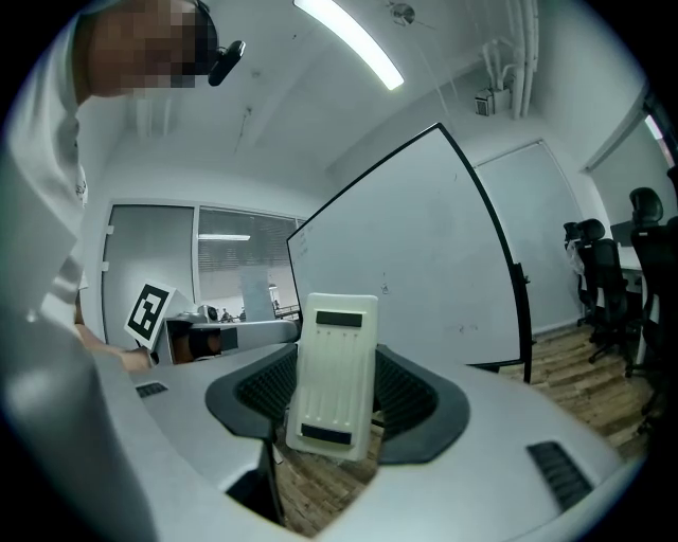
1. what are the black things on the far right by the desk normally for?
sitting on
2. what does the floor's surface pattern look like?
wood plank grain
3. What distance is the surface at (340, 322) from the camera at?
Depth: 0.3 feet.
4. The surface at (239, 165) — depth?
Depth: 5.7 feet.
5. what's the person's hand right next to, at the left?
a white panel with a black square marker
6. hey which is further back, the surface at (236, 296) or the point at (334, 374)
Looks like the surface at (236, 296).
